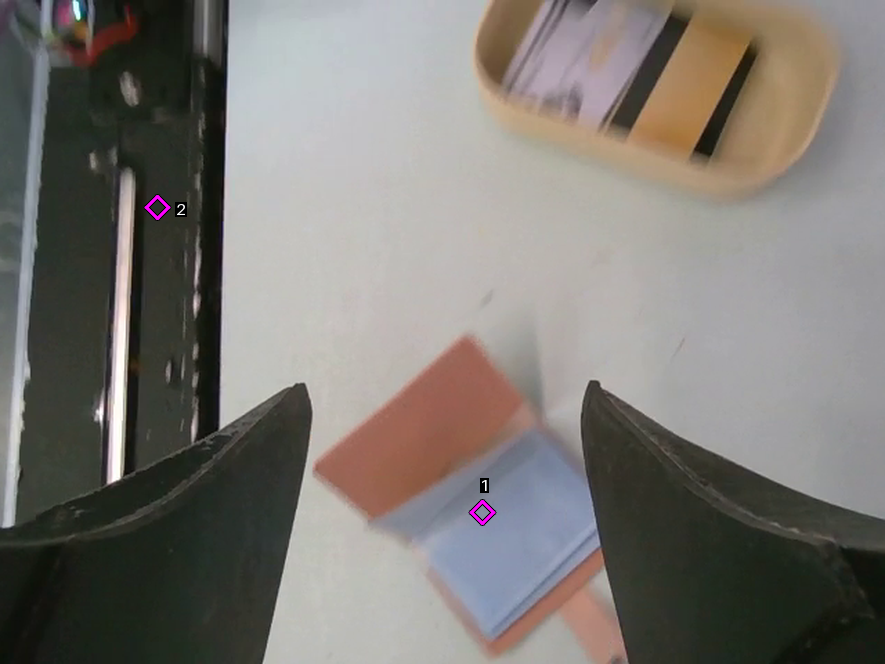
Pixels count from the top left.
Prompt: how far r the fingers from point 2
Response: approximately 32.4 cm

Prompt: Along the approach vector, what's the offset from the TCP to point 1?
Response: approximately 5.2 cm

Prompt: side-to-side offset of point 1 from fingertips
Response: right 1.9 cm

